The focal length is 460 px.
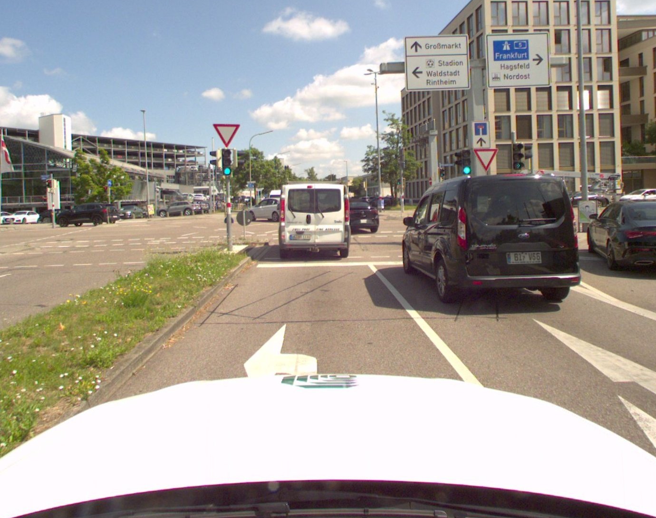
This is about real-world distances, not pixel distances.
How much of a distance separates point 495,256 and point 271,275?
4.72 metres

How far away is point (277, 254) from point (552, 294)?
7.95 m

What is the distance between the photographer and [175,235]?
2114cm

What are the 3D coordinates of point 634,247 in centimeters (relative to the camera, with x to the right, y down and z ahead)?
(553, -23, 860)

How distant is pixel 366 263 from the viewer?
10929 mm

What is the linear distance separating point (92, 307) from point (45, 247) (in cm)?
1390

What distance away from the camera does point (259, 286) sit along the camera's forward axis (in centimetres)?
833

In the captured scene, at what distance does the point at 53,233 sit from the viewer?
25.4 meters

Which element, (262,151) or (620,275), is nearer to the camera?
(620,275)

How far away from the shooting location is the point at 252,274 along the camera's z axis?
383 inches

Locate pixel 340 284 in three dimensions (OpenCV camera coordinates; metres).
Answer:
(0.20, 0.43, 8.27)

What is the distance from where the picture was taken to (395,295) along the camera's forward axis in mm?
7330

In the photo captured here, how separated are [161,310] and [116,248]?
476 inches

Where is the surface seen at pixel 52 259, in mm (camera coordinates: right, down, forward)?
(-8242, -12, 13563)

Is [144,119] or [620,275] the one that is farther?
[144,119]

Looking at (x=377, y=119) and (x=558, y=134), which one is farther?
(x=558, y=134)

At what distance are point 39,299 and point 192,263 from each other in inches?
115

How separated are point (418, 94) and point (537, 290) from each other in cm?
966

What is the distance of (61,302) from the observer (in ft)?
20.8

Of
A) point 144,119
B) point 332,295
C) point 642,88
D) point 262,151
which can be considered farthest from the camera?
point 642,88

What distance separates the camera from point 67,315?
5.58 meters

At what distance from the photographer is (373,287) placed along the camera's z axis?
7.93m

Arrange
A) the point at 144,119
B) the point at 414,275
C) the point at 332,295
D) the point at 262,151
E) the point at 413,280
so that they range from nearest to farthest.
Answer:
the point at 332,295 → the point at 413,280 → the point at 414,275 → the point at 144,119 → the point at 262,151
